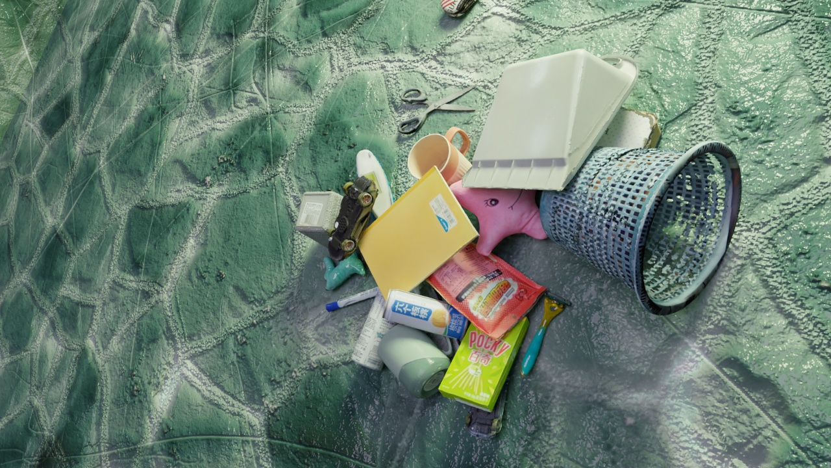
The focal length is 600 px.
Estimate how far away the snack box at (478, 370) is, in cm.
91.1
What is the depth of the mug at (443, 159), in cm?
104.2
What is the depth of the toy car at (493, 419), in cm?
90.8
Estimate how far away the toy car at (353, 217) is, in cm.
104.7
